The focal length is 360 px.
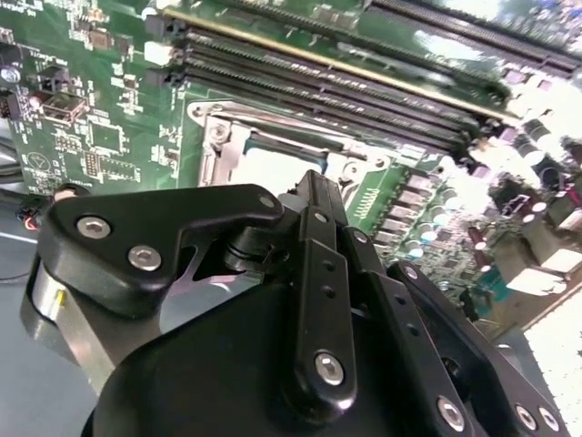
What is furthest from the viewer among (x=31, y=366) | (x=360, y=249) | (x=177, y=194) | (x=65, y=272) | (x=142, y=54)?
(x=31, y=366)

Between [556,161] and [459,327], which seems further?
[556,161]

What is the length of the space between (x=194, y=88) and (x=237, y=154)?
1.43 inches

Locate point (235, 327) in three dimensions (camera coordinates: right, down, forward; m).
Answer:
(-0.011, 0.022, 0.071)

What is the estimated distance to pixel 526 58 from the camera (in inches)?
5.47

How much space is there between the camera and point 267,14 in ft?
0.461

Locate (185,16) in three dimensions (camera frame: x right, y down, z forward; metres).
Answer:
(-0.034, -0.065, 0.117)

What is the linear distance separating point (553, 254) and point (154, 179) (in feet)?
0.710

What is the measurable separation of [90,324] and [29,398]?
156 mm

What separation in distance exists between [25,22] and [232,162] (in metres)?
0.105

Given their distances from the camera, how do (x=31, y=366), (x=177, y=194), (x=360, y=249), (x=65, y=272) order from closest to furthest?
(x=65, y=272) → (x=177, y=194) → (x=360, y=249) → (x=31, y=366)

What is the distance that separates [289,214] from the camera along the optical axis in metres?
0.120

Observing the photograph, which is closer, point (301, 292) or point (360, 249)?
point (301, 292)

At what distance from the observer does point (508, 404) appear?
0.252ft

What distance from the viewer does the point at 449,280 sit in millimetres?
242

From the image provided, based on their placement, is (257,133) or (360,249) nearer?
(360,249)

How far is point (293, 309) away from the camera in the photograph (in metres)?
0.076

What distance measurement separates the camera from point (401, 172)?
189mm

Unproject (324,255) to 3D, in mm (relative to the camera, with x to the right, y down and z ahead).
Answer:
(9, 10, 94)

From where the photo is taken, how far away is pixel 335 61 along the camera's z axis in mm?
123

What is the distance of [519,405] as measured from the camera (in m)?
0.078

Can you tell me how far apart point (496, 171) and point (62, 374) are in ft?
0.813
